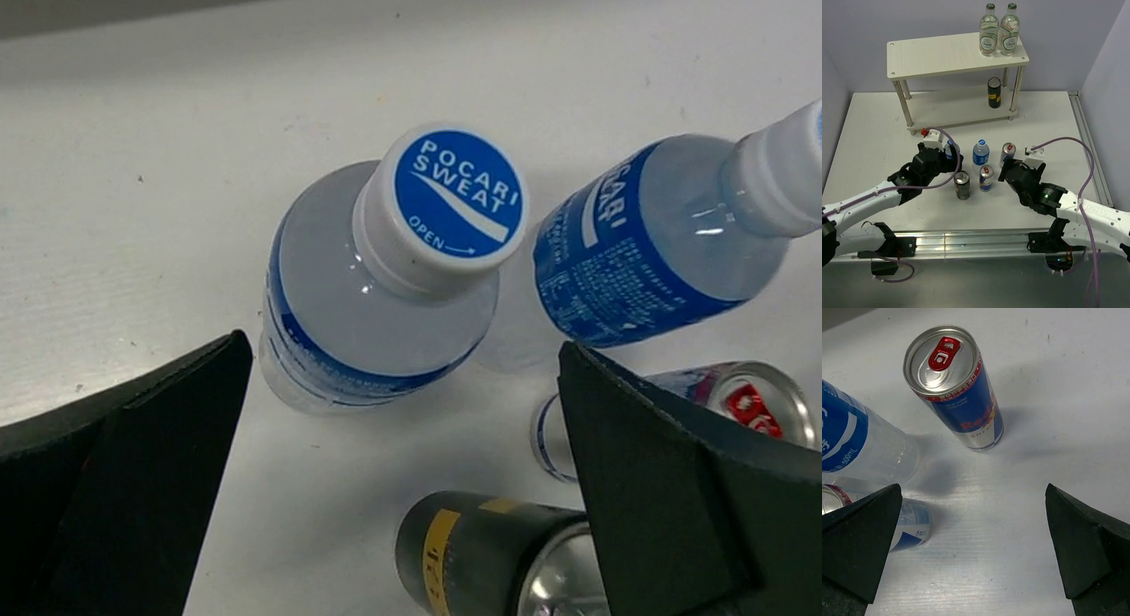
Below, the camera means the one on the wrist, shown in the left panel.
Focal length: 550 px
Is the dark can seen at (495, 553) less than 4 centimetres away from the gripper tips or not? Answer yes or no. No.
